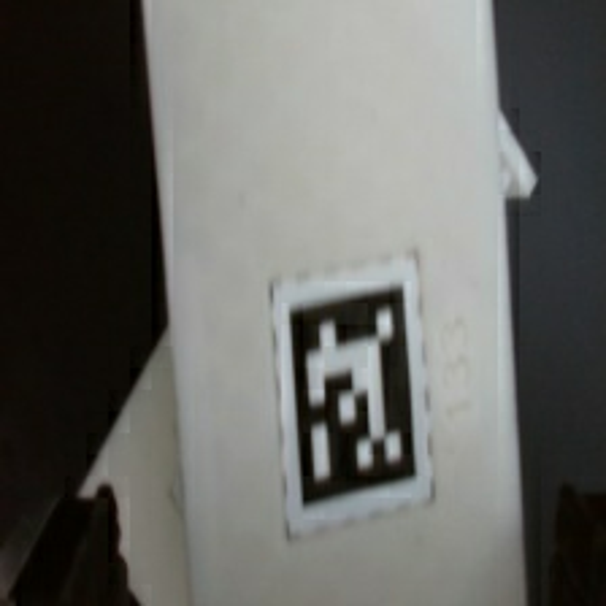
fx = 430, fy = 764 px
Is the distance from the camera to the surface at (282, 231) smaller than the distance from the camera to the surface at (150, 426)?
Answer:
yes
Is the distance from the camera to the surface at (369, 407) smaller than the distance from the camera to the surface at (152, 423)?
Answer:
yes
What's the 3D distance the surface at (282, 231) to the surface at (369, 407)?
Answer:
approximately 0.8 inches
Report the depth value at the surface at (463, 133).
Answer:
approximately 2.6 inches
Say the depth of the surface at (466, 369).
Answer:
approximately 2.6 inches
